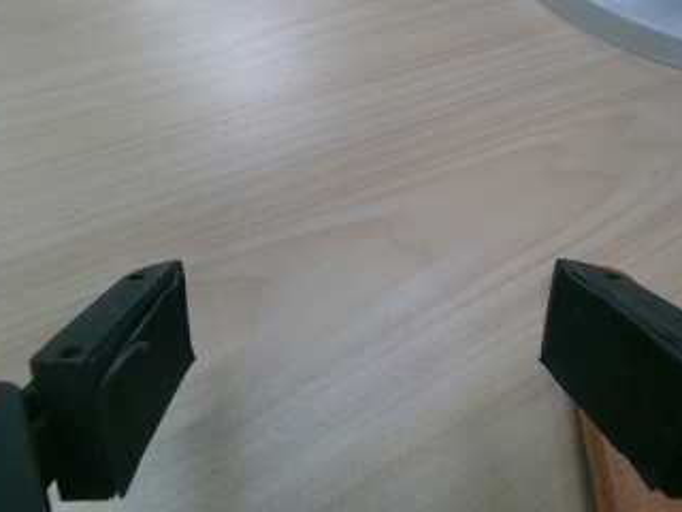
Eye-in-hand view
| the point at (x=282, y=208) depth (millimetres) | 156 |
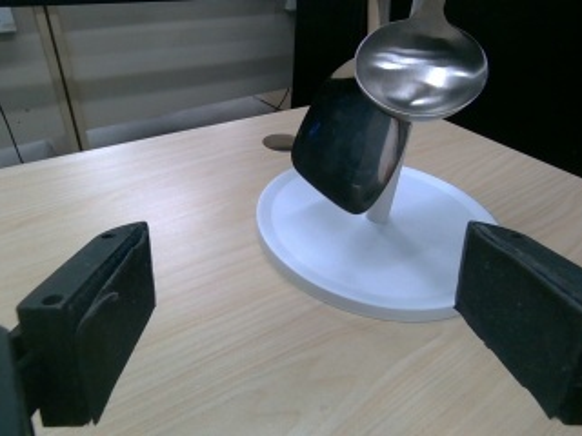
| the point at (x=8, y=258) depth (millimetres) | 284 |
